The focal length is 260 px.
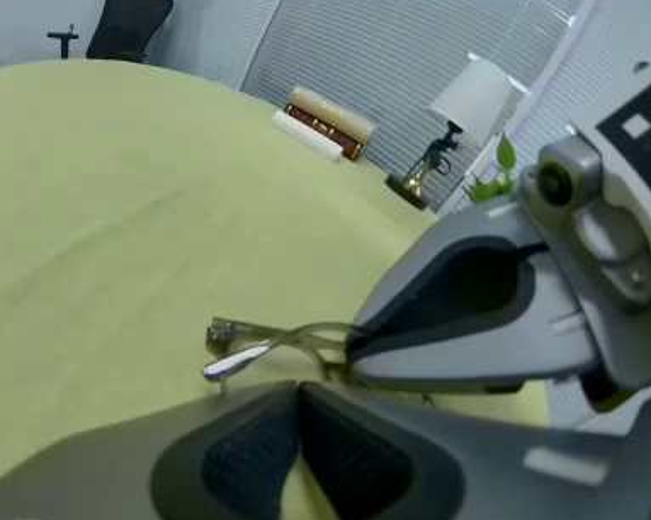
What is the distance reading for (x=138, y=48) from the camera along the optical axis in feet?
3.58

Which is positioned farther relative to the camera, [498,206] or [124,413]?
[498,206]

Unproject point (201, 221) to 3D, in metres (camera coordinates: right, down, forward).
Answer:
(-0.089, -0.028, 0.170)

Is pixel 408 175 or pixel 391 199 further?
pixel 408 175

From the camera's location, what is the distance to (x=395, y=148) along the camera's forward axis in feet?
2.88

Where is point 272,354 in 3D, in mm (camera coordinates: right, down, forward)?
(-29, 53, 136)

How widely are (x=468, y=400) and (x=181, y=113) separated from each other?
48.0cm

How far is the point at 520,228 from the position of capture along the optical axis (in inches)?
4.19

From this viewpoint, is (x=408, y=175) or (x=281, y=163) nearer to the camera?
(x=281, y=163)

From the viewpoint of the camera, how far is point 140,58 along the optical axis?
1.04 metres

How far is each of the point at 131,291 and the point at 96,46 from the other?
7.266 ft

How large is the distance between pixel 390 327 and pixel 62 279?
16.7 centimetres

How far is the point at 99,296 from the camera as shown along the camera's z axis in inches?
3.74

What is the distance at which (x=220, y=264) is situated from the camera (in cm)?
15.3

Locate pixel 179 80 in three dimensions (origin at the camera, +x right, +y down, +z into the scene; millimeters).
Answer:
(-315, -405, 441)

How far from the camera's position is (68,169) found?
0.422 feet

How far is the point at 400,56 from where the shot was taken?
2.499 feet

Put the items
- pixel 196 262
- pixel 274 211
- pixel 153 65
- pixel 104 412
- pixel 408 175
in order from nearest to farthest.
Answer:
pixel 104 412 < pixel 196 262 < pixel 274 211 < pixel 408 175 < pixel 153 65

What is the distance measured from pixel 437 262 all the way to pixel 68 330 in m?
0.17

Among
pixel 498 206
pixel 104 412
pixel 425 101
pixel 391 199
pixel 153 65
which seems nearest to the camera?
pixel 104 412

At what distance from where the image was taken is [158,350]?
9.8 cm

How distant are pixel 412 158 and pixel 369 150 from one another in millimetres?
161

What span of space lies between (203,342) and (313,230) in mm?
159
